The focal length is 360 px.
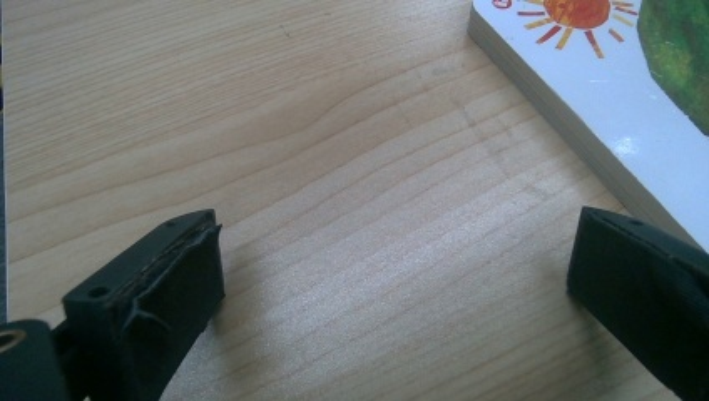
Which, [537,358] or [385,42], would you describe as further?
[385,42]

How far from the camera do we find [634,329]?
2.76 inches

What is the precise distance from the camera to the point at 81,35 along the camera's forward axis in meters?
0.147

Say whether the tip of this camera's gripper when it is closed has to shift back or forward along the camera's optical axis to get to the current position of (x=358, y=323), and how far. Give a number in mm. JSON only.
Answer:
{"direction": "back", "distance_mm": 18}

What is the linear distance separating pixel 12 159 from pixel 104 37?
5.9 centimetres

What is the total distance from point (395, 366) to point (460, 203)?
5.0 centimetres

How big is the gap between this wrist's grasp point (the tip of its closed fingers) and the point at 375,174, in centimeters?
1.6

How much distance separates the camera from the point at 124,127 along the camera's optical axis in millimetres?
127

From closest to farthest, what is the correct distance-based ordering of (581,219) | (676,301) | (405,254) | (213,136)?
(676,301)
(581,219)
(405,254)
(213,136)

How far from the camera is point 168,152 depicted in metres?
0.121

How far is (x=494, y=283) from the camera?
0.098 meters

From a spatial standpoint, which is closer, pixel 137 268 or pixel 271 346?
pixel 137 268

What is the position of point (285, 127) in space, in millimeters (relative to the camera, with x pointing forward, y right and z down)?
(124, -24, -25)

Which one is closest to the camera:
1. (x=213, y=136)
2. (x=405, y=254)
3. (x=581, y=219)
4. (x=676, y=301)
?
(x=676, y=301)

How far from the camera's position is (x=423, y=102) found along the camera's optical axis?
0.125 metres

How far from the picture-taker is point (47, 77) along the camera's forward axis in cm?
13.8

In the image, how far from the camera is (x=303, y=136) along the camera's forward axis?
0.122 metres

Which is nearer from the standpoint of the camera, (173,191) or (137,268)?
(137,268)

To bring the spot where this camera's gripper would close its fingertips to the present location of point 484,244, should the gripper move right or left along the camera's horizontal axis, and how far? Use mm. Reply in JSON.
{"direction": "right", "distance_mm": 27}

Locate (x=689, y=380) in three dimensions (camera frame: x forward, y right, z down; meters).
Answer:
(0.060, 0.056, 0.030)

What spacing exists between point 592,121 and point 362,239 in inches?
3.02

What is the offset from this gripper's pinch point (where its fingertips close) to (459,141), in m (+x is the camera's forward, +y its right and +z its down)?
(0.005, 0.024, -0.027)

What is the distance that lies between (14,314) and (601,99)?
0.182 m

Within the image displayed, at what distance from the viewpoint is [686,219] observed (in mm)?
92

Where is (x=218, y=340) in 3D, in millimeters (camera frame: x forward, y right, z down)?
(96, -36, 37)

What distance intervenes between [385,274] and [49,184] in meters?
0.113

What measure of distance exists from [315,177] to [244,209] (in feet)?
0.078
